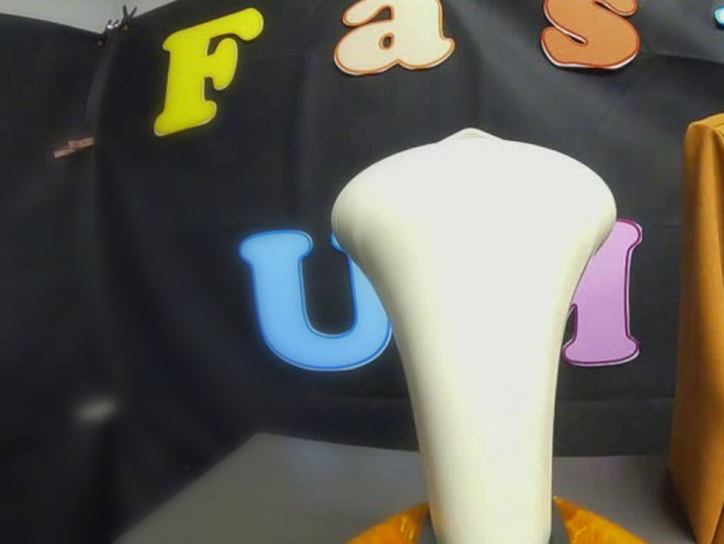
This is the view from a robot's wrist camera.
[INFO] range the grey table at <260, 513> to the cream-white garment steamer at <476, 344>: 423 millimeters.
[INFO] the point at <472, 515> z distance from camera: 100 millimeters.
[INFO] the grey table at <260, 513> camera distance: 410 millimeters.
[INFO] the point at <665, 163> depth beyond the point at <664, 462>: 347 millimeters.
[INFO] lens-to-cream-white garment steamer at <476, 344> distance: 108 millimeters.
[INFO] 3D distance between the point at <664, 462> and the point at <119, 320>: 1188 millimeters.
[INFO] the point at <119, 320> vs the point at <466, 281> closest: The point at <466, 281>.
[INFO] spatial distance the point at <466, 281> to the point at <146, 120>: 1158 millimeters.
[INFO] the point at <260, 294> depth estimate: 956 millimeters.
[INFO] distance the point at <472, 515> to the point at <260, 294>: 889 millimeters.
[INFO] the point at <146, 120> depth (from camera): 1010 millimeters.
